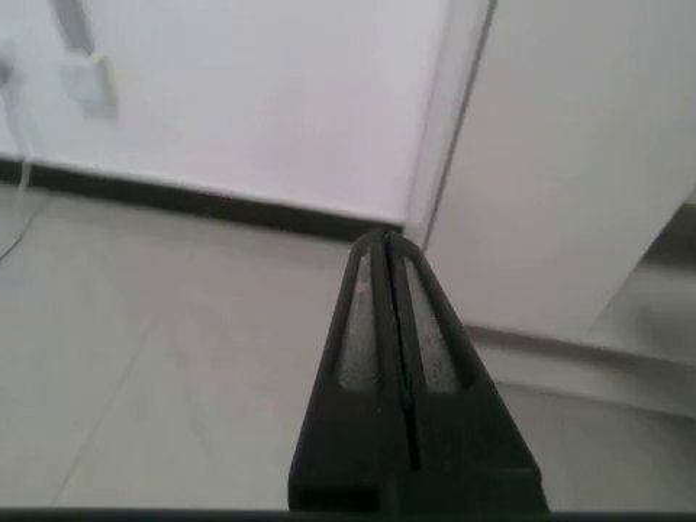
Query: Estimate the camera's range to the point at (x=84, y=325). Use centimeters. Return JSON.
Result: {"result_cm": 59.0}
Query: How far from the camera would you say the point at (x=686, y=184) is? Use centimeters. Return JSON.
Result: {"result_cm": 37.7}
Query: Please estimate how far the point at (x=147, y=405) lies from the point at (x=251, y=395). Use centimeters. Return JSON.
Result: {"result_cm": 11.6}
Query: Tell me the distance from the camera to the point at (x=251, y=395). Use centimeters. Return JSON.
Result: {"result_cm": 54.8}
